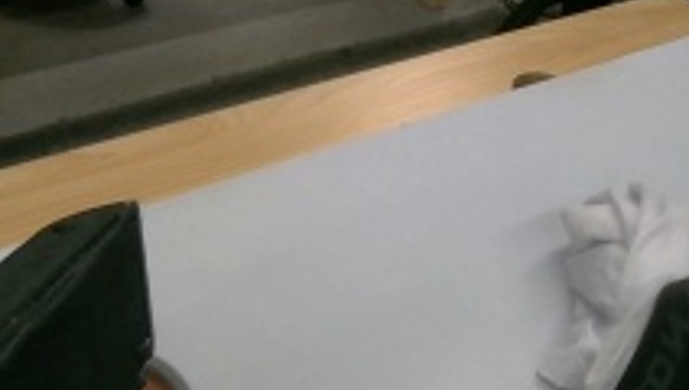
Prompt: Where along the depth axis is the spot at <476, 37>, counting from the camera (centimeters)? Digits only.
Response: 178.5

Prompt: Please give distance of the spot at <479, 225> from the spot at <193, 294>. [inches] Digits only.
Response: 6.9

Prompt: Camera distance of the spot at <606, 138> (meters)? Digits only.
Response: 0.502

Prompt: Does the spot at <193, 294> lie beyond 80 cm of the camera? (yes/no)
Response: No

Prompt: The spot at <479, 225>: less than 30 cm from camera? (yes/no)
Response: No

